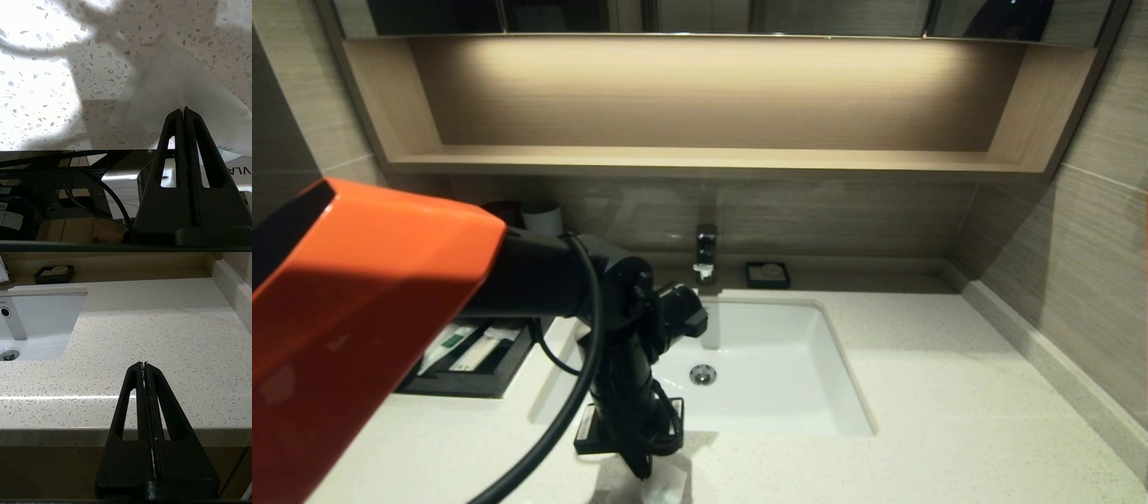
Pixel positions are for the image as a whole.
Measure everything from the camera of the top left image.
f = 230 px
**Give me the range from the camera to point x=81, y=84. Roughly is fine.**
~142 millimeters

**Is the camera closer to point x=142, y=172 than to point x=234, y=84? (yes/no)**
no

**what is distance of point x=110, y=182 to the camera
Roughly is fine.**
~338 millimeters

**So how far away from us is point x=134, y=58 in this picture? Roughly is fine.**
~128 millimeters

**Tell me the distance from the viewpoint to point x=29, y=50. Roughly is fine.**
~128 millimeters

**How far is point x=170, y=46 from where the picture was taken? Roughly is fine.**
~121 millimeters

